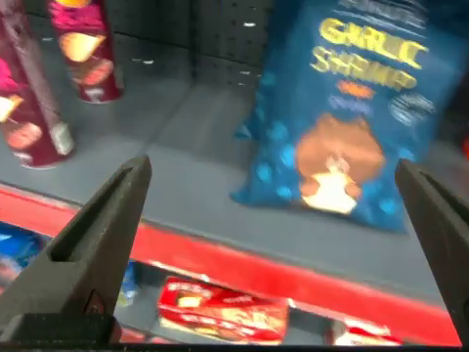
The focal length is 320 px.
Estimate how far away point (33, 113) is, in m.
0.346
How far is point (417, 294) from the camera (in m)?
0.315
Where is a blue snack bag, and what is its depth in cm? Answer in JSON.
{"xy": [352, 108], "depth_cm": 31.3}
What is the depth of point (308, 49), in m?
0.319
